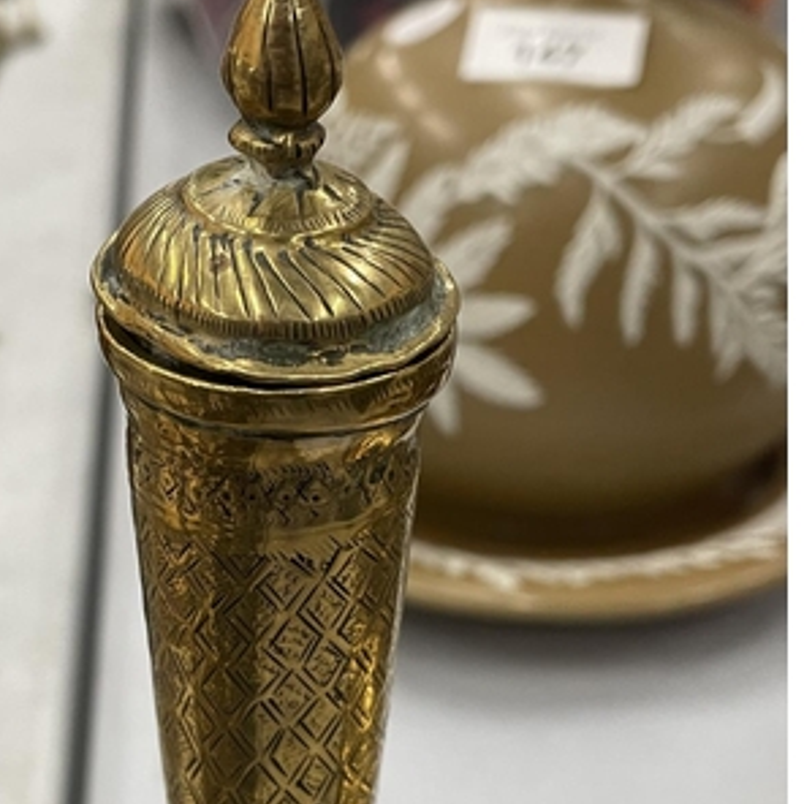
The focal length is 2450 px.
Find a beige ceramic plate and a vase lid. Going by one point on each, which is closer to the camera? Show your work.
Beige ceramic plate: at (607, 577), depth ≈ 67.8 cm
Vase lid: at (278, 226), depth ≈ 40.3 cm
Compare the depths: 40.3 < 67.8
Closer: vase lid
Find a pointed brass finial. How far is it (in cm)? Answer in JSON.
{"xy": [281, 69], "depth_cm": 39.6}
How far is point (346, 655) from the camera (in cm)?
42.5
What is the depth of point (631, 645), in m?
0.70
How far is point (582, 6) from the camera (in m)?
0.65
